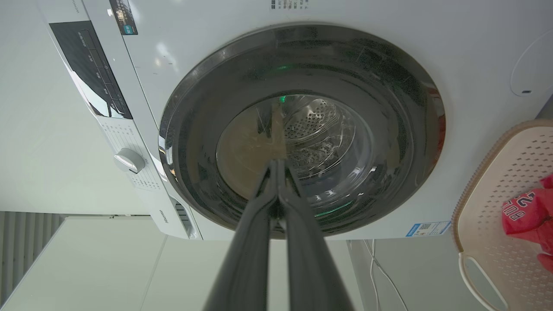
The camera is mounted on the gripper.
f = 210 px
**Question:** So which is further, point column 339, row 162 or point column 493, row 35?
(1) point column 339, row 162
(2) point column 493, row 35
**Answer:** 1

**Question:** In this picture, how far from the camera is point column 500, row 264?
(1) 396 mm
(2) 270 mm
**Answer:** 1

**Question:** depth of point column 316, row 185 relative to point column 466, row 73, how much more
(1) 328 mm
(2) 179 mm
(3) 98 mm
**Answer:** 2

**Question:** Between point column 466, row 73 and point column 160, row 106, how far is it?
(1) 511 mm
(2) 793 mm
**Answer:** 1

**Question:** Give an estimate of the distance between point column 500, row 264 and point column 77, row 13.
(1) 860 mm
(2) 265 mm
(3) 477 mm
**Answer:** 1

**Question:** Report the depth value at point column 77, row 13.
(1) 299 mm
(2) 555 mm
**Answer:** 1

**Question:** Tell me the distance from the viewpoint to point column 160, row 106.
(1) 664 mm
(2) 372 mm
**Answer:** 2

